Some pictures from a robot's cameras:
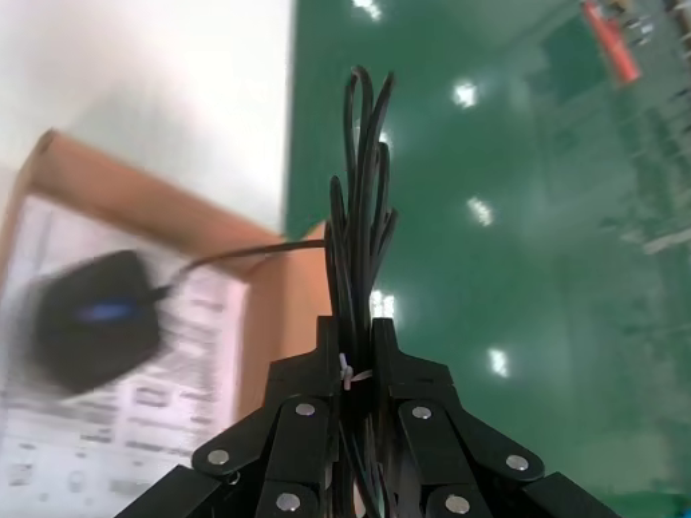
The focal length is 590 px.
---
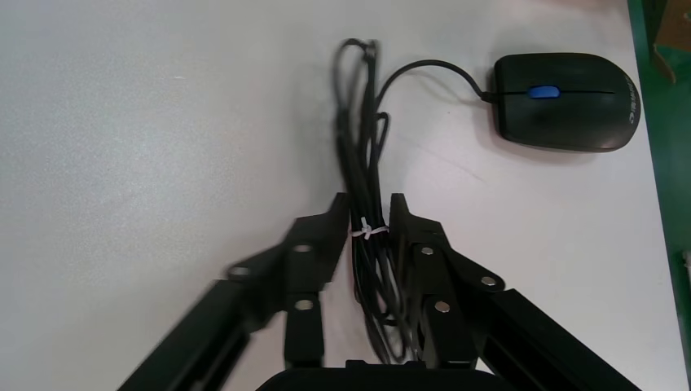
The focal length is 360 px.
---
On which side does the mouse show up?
Right
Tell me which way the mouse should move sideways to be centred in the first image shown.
Right
